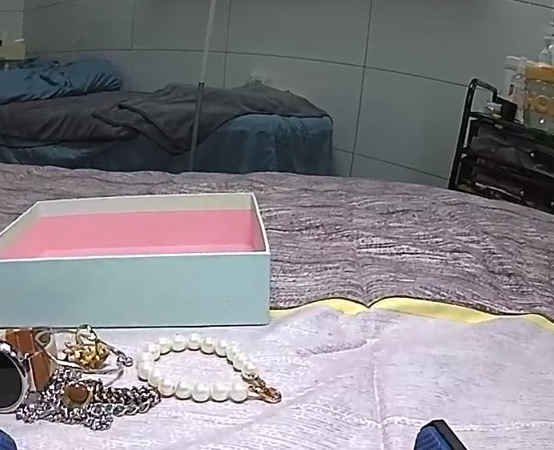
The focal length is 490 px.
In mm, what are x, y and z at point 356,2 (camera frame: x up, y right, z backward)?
(750, 280, -1518)

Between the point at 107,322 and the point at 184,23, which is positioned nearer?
the point at 107,322

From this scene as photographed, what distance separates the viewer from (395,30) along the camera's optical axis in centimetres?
147.0

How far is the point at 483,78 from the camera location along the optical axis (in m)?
1.349

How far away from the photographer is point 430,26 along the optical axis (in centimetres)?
140.1

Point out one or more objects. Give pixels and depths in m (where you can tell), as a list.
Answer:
- pearl bracelet (212, 372)
- silver chain (92, 404)
- brown strap (39, 361): 0.218 m

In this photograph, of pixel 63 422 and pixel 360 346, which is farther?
pixel 360 346

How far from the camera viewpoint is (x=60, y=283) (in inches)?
11.11

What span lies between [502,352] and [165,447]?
0.205 metres

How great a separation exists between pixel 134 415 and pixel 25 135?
153.1cm

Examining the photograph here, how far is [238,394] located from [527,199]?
2.625ft

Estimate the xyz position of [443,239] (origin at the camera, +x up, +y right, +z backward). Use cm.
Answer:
(-1.2, 16.7, -47.1)

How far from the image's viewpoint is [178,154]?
114.8 cm

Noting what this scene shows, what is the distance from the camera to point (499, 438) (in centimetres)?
20.0

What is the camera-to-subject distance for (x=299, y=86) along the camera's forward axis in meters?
1.718

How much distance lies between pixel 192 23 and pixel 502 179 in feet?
4.958

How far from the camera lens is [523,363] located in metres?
0.261

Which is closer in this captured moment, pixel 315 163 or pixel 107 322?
pixel 107 322
